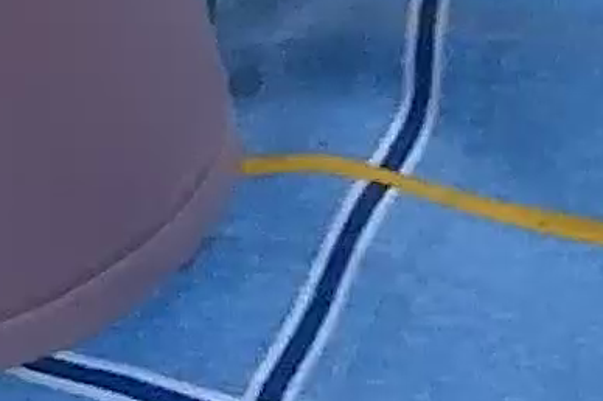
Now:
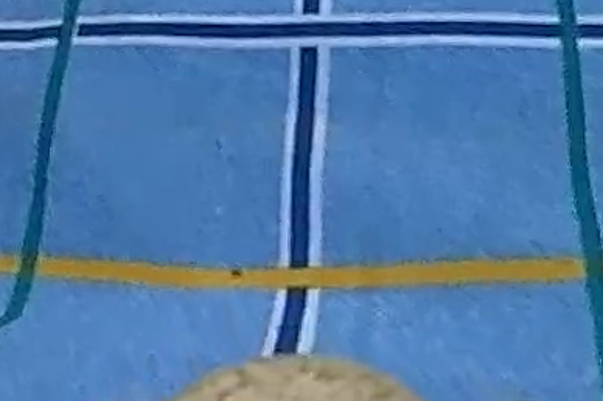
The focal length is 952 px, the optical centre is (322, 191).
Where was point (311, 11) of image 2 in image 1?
out of view
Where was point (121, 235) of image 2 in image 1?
out of view
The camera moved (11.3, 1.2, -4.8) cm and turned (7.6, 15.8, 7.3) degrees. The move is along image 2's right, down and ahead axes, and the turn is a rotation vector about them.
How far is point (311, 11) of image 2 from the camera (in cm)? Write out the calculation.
Same point in image 1: out of view, so can't triangulate
Depth ≈ 29.1 cm
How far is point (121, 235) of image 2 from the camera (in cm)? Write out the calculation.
Same point in image 1: out of view, so can't triangulate
Depth ≈ 26.7 cm
